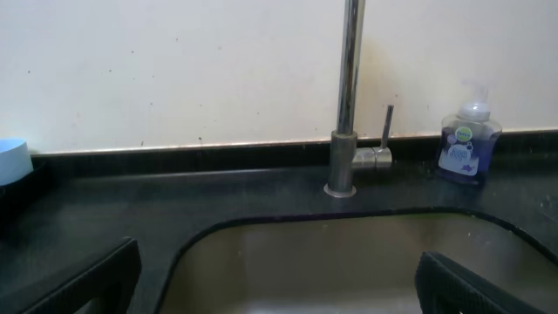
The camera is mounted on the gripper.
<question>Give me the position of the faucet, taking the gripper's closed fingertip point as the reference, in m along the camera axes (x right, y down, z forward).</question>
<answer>(0.101, -0.037, 0.303)</answer>
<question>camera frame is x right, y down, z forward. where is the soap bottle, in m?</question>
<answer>(0.290, -0.041, 0.422)</answer>
